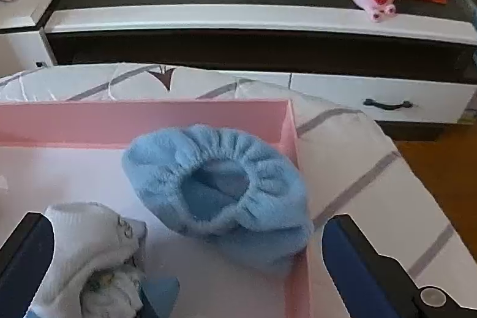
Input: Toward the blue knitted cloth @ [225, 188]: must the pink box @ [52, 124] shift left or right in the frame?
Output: right
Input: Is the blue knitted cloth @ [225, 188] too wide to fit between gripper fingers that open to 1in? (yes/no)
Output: Yes
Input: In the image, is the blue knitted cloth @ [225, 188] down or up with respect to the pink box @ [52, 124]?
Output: down
